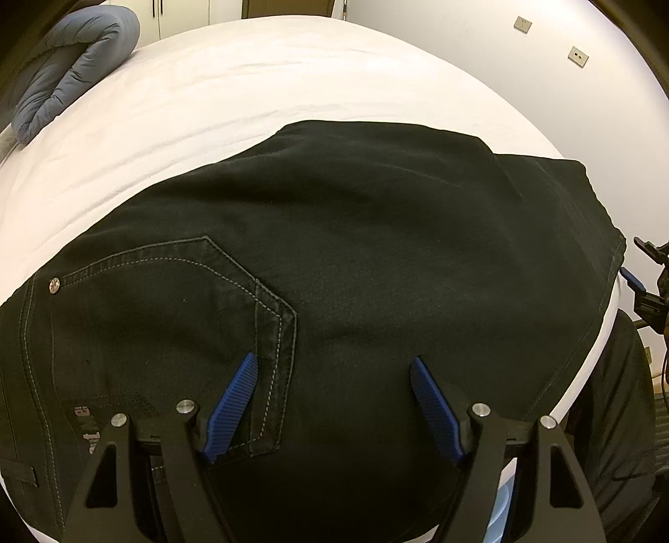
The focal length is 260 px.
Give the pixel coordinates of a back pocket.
(175, 300)
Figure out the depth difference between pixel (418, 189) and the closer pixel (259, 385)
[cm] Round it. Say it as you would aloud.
four centimetres
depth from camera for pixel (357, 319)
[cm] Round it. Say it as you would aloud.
thirteen centimetres
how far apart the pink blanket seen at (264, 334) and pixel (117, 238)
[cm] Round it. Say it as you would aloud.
not in this picture
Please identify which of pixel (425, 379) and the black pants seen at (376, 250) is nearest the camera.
pixel (425, 379)
